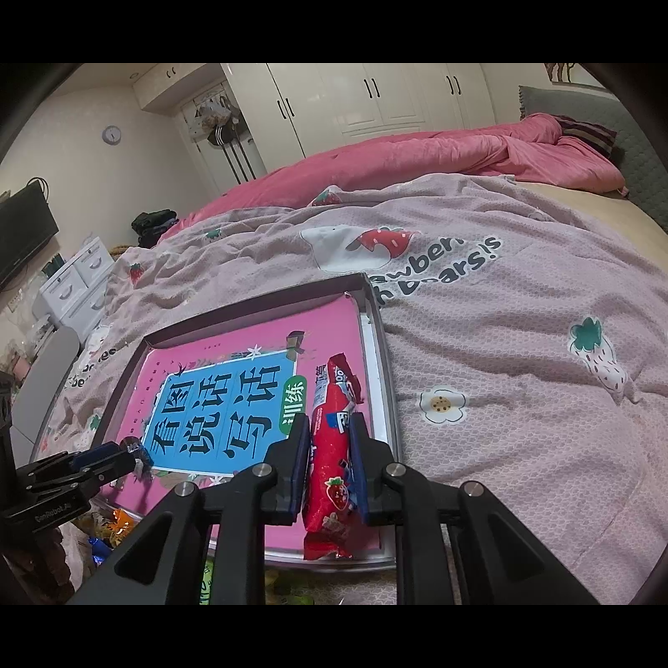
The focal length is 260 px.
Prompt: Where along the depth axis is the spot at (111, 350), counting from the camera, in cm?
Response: 32.5

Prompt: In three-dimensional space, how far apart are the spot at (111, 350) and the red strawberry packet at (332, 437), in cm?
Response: 44.6

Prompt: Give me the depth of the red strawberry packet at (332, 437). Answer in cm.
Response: 10.0

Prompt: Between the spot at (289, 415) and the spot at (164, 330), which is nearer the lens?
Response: spot at (289, 415)

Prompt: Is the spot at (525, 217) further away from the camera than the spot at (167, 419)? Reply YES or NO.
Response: YES.

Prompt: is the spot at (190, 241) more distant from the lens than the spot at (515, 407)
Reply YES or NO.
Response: YES.

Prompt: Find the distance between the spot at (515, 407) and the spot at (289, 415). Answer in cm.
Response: 15.6

